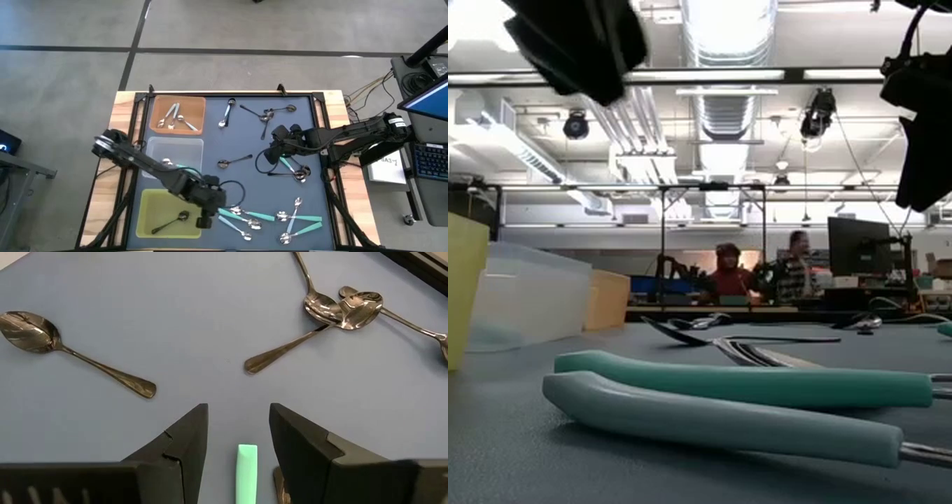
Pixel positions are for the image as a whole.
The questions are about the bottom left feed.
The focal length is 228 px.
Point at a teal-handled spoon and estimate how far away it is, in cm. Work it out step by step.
Location: (246, 466)
Endpoints: (235, 473), (257, 473)
Apparent span = 257 - 235 = 22 px
Physical span ≈ 2.0 cm
Depth = focal length × physical span / apparent span = 228 × 2.0 / 22 = 20.7 cm
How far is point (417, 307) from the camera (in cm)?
27.3
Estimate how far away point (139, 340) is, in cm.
25.2
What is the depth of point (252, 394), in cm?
24.0
